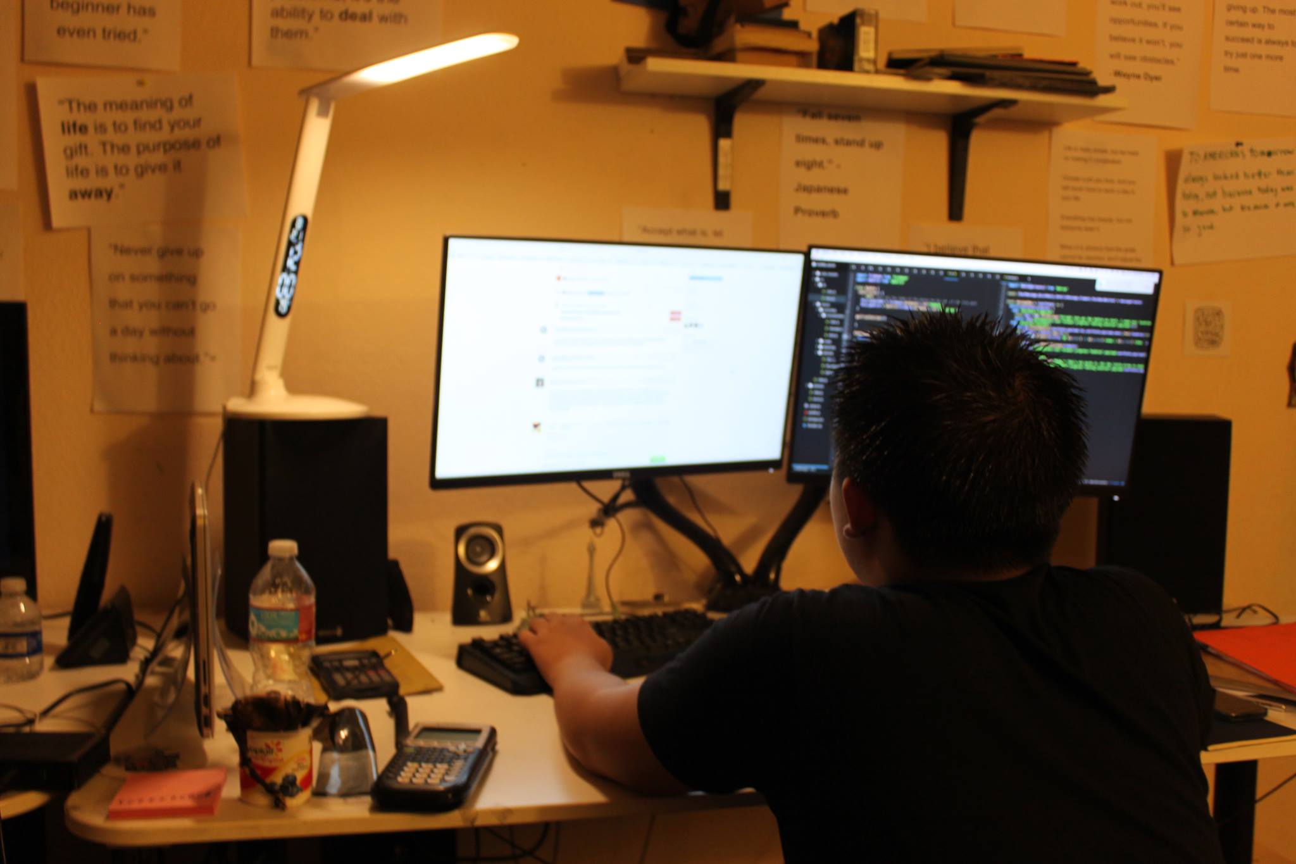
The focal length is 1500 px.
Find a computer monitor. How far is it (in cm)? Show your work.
Pixel: (998, 290)
Opposite edges: (801, 324), (1151, 345)
Apparent size = √((1151 - 801)² + (345 - 324)²) = 351 px
True size ≈ 51.4 cm
Depth = focal length · true size / apparent size = 1500 · 51.4 / 351 = 219.7 cm
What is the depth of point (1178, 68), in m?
2.491
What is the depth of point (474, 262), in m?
1.952
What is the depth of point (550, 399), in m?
2.034
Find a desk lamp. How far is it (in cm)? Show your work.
Pixel: (301, 216)
Opposite edges: (249, 416), (394, 59)
Apparent size = √((394 - 249)² + (416 - 59)²) = 385 px
True size ≈ 50.5 cm
Depth = focal length · true size / apparent size = 1500 · 50.5 / 385 = 196.8 cm
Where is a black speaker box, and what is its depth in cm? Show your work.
Pixel: (311, 513)
Opposite edges: (283, 420), (345, 637)
Apparent size = √((345 - 283)² + (637 - 420)²) = 226 px
True size ≈ 29.3 cm
Depth = focal length · true size / apparent size = 1500 · 29.3 / 226 = 194.5 cm
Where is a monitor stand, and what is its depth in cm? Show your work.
Pixel: (718, 553)
Opposite edges: (635, 499), (786, 556)
Apparent size = √((786 - 635)² + (556 - 499)²) = 161 px
True size ≈ 23.9 cm
Depth = focal length · true size / apparent size = 1500 · 23.9 / 161 = 222.7 cm
